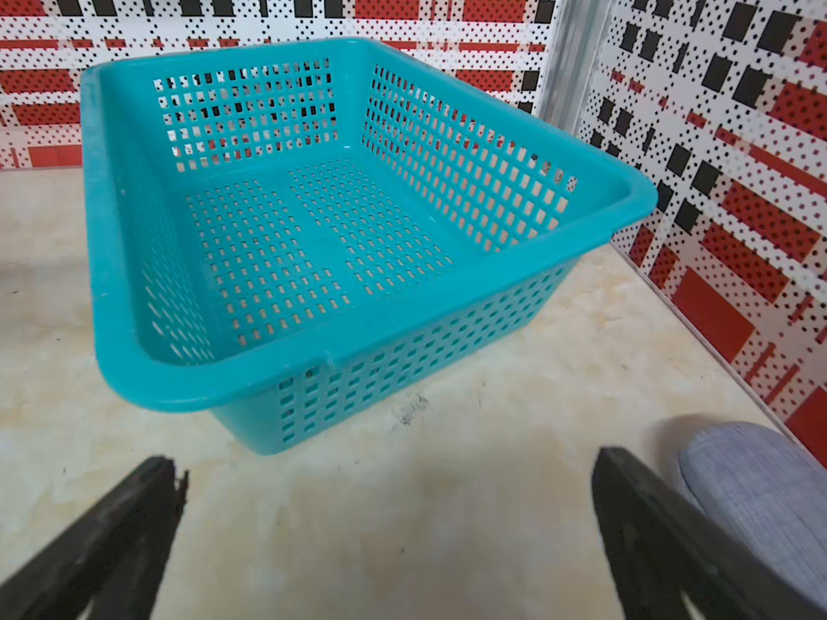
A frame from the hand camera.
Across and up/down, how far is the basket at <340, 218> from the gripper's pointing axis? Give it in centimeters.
left 3.9 and down 6.3
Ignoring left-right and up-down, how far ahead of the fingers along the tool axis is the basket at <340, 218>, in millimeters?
292
